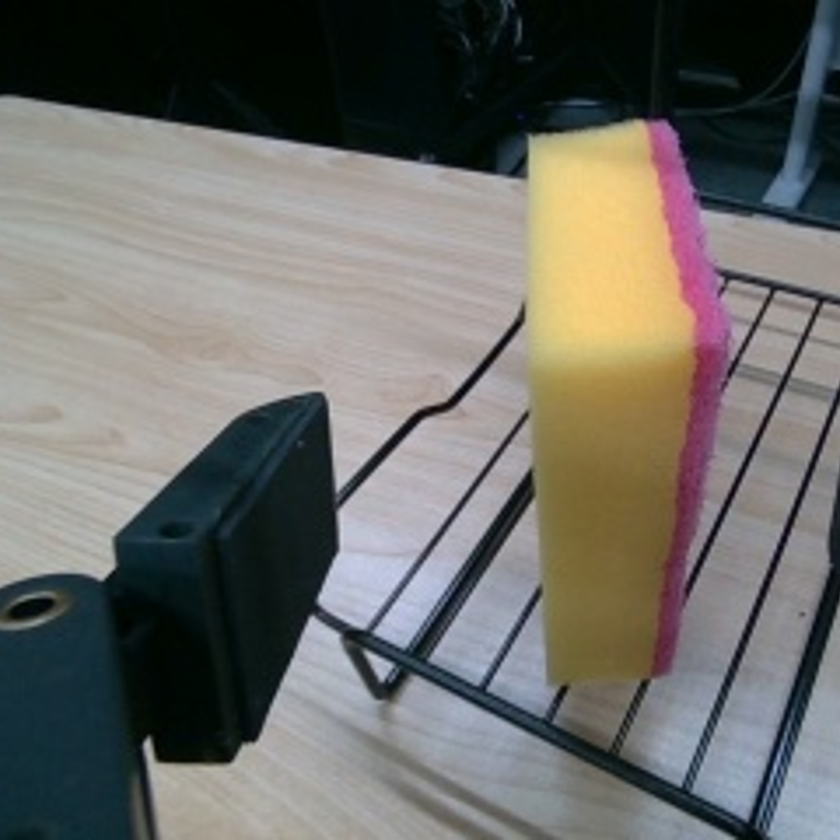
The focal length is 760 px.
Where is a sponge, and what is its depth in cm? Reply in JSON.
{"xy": [624, 313], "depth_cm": 11.4}
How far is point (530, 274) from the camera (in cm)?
12.6
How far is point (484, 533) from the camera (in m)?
0.263
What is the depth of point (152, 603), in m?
0.068
